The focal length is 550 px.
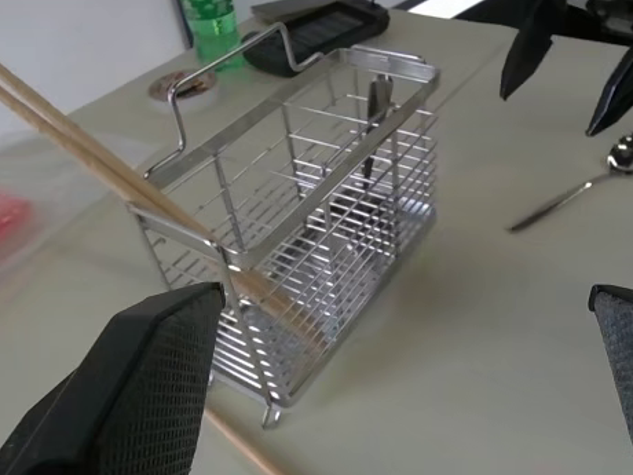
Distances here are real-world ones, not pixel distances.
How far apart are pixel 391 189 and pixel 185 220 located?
128 mm

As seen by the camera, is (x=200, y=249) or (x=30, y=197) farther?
(x=30, y=197)

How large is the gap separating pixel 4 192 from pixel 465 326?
1.459 feet

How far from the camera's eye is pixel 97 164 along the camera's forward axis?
0.258 meters

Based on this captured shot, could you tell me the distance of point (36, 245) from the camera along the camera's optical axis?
478 millimetres

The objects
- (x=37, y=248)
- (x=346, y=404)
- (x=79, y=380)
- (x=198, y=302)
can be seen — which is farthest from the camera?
(x=37, y=248)

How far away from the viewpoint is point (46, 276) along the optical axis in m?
0.450

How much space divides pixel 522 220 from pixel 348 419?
0.213 m

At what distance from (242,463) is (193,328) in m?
0.243

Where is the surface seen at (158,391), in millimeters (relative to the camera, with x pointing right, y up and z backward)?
(-21, -21, -73)

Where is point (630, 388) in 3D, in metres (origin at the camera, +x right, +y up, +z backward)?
(0.052, -0.025, -0.085)

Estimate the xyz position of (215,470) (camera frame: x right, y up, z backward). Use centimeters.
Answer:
(-5.6, -13.0, -30.1)

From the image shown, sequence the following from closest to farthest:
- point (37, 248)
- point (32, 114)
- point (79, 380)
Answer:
point (79, 380) → point (32, 114) → point (37, 248)

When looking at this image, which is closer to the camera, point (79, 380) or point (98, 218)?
point (79, 380)

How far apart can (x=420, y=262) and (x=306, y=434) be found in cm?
15.6

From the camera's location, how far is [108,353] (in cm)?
7.0

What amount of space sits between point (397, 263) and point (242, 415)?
0.151 meters

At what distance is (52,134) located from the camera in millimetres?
250

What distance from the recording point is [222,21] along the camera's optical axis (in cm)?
69.1

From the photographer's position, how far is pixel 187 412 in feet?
0.276

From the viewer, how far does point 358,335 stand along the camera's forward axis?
1.186 feet

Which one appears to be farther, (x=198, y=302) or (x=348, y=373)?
(x=348, y=373)

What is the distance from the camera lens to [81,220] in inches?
19.49
